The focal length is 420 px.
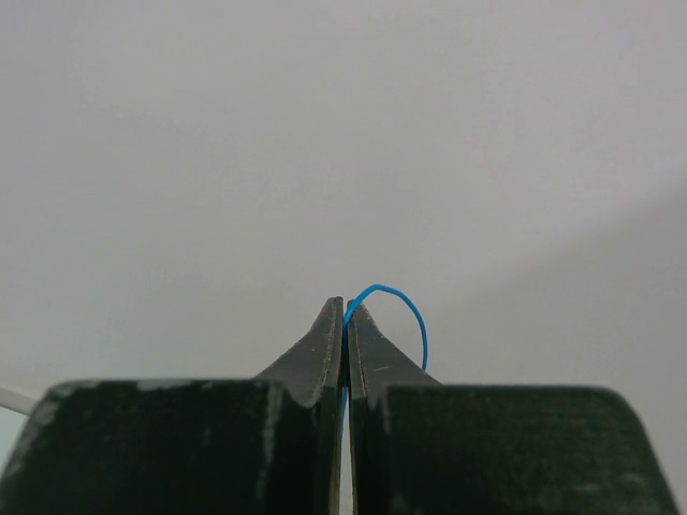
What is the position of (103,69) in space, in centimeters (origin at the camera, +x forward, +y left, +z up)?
(37.2, 21.9, 17.1)

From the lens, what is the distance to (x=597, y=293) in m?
0.374

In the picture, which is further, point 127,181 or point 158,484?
point 127,181

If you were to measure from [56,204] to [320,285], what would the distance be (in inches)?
11.55

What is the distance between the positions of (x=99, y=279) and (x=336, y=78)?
0.344 m

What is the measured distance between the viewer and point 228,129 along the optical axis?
37.3 cm

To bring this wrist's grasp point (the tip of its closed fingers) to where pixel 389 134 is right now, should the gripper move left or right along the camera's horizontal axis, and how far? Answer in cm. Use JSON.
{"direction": "right", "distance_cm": 3.5}

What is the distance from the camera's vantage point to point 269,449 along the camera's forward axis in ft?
0.112

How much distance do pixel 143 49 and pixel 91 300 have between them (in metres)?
0.288

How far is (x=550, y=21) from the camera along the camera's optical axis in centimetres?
30.1

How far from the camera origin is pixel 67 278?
0.477 m

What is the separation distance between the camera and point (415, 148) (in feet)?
1.155

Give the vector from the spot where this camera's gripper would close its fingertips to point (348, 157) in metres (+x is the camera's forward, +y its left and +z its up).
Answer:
(0.215, -0.001, 0.106)

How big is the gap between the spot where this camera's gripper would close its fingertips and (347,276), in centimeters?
26.1

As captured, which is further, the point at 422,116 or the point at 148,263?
the point at 148,263

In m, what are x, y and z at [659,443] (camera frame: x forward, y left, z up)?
(0.426, -0.319, -0.188)

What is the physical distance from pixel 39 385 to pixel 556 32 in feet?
2.336

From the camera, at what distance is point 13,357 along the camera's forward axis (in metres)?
0.549

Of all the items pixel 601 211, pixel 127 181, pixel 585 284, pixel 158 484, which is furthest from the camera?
pixel 127 181

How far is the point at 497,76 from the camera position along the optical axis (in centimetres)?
32.1

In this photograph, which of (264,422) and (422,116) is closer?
(264,422)

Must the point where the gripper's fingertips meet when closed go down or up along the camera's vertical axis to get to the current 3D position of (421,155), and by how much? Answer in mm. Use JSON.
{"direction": "up", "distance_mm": 106}

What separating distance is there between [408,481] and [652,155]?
15.29 inches

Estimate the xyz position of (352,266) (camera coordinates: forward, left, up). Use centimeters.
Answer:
(40.6, -0.4, -0.6)

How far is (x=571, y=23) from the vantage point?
299 mm

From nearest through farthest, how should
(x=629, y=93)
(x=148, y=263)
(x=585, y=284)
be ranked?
(x=629, y=93)
(x=585, y=284)
(x=148, y=263)

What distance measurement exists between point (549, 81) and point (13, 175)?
0.519m
